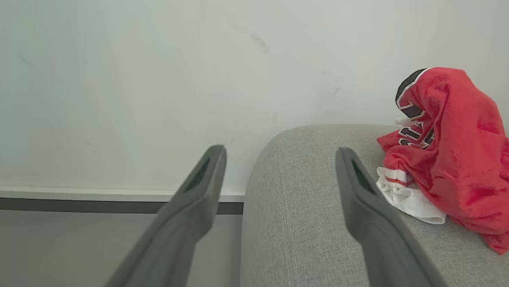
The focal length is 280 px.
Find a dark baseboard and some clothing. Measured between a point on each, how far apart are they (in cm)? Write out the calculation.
Dark baseboard: pixel (113, 206), depth ≈ 66.1 cm
Clothing: pixel (476, 175), depth ≈ 22.0 cm
Gap in the image plane ≈ 57.9 cm
Depth gap = 66.1 - 22.0 = 44.1 cm
Total distance = √(gap in the image plane² + depth gap²) = √(57.9² + 44.1²) = 72.8 cm
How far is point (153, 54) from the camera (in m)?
0.503
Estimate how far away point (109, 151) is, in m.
0.593
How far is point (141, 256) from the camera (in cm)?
6.4
